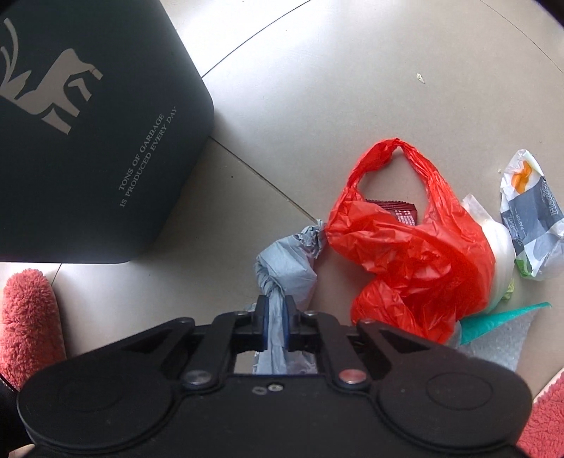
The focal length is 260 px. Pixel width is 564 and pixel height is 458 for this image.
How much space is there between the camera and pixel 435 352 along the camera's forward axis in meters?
0.061

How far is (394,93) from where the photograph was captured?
226 mm

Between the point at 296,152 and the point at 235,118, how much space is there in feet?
0.242

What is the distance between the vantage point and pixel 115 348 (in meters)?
0.062

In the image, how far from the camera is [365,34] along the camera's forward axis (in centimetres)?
24.1

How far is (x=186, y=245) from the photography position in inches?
9.14

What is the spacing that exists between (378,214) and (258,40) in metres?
0.263

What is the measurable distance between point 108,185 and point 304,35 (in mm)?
281

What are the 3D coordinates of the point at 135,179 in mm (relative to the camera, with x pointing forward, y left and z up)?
(160, 99, 41)

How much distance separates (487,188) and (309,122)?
19.6 cm

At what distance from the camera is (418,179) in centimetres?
21.1

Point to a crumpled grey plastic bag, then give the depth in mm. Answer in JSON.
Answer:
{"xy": [286, 271], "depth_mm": 181}

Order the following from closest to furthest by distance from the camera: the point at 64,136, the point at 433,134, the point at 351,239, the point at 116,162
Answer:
the point at 64,136
the point at 116,162
the point at 351,239
the point at 433,134

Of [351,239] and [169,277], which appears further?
[169,277]

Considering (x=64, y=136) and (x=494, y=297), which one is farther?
(x=494, y=297)

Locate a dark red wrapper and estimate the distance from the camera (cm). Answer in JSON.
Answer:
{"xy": [402, 211], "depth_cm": 20.4}

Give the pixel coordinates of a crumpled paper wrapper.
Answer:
(532, 222)

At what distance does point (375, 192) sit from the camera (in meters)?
0.214

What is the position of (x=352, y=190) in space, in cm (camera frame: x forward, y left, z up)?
(19.9, -5.8, 3.8)

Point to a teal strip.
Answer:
(501, 321)

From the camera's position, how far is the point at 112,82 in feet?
0.329

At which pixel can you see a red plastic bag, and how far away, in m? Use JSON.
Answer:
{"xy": [420, 254], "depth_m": 0.145}
